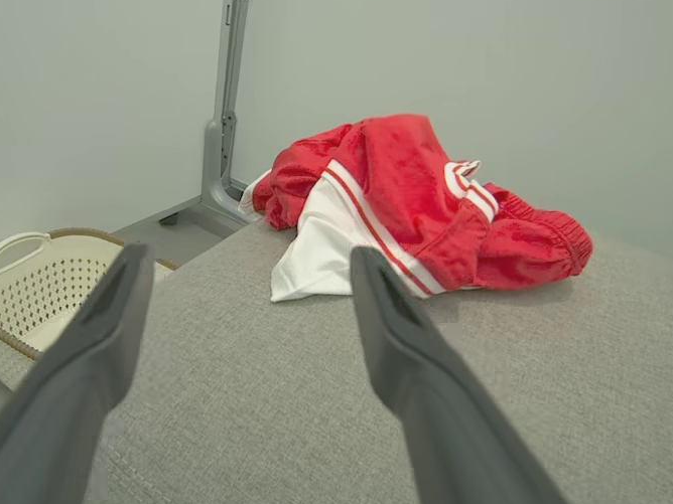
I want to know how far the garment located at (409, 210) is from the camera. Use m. 0.359 metres
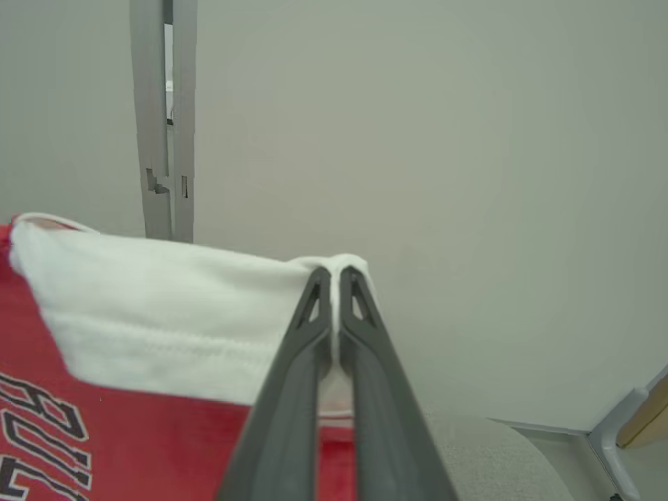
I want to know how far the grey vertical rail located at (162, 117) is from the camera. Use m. 0.472 metres
